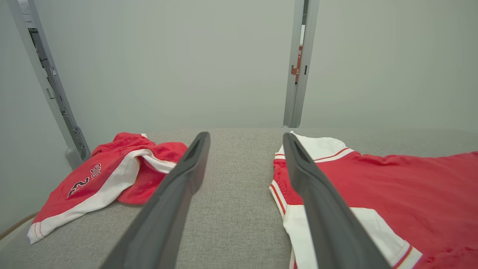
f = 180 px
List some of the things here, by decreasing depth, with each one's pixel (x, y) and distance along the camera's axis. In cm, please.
- red and white shirt: [129, 169]; 25.4 cm
- red and white shirt: [423, 212]; 23.7 cm

